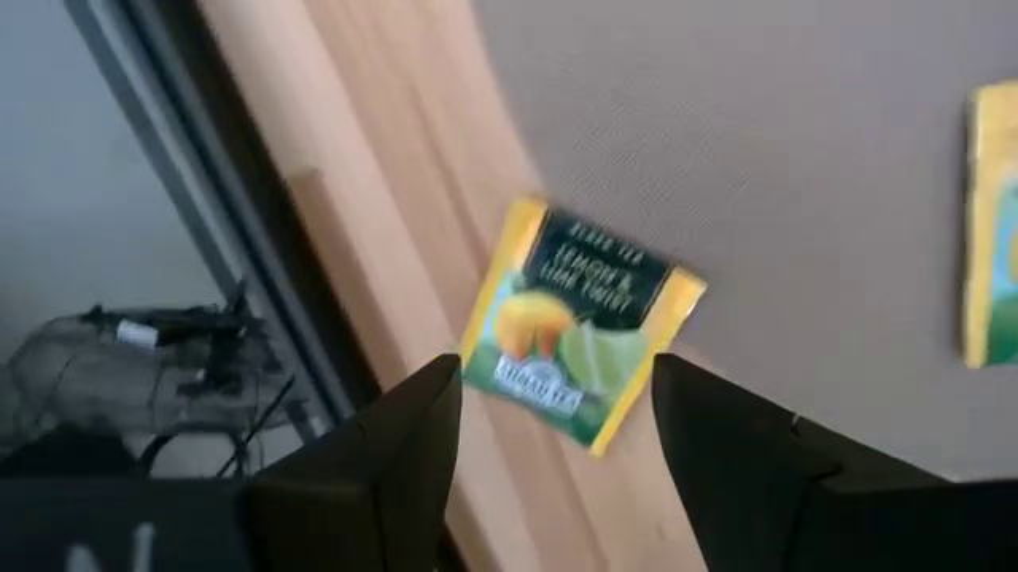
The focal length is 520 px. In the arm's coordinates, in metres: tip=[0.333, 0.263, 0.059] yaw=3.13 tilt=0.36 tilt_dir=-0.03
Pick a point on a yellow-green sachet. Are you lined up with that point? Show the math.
Yellow-green sachet: at (581, 324)
Going straight down, the gripper lands at: (617, 286)
Offset right in the picture ≈ -0.011 m
Offset up in the picture ≈ -0.016 m
Picture right, in the arm's axes = (cos(yaw), sin(yaw)) = (cos(3.13), sin(3.13)) = (-1.000, 0.012)
Picture up, in the arm's axes = (-sin(yaw), cos(yaw)) = (-0.012, -1.000)
Move = offset right × picture right + offset up × picture up = -0.011 × (-1.000, 0.012) + (-0.016) × (-0.012, -1.000) = (0.011, 0.016) m
Target = tip + move = (0.333, 0.263) + (0.011, 0.016) = (0.344, 0.279) m
Length of the move = √(0.011² + 0.016²) = 0.019 m
Lined up (within 0.02 m)? 0.019 < 0.02, so yes
